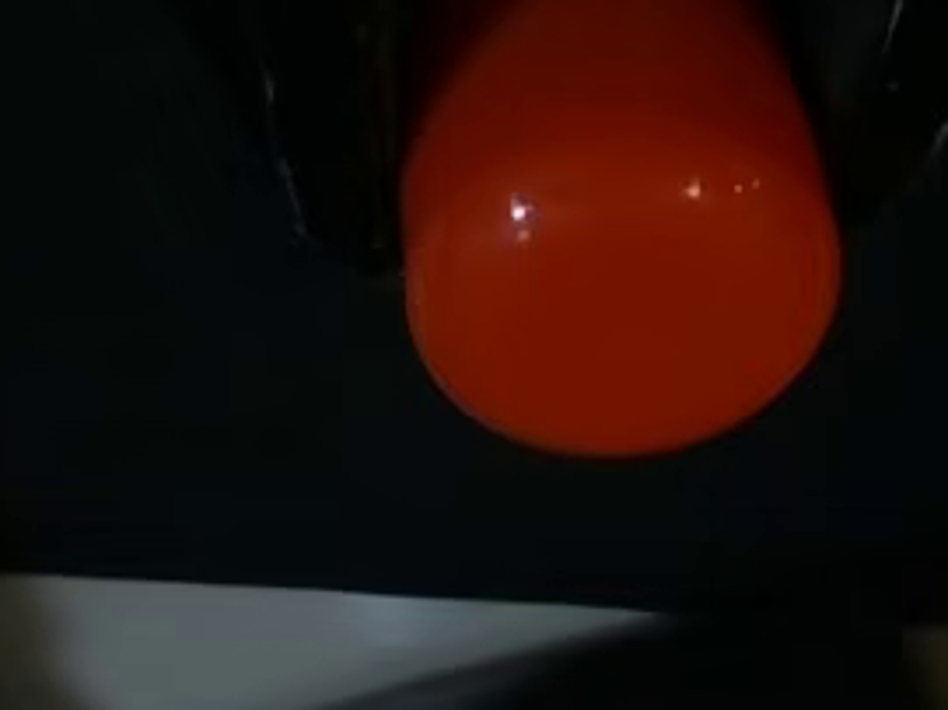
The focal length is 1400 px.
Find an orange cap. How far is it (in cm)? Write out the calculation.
Location: (613, 197)
Edge pixels: (414, 139), (809, 139)
Apparent size = 809 - 414 = 395 px
True size ≈ 2.1 cm
Distance from the camera = focal length × true size / apparent size = 1400 × 2.1 / 395 = 7.4 cm
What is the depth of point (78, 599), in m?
0.81
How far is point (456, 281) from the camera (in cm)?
7.4
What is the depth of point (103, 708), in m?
0.82
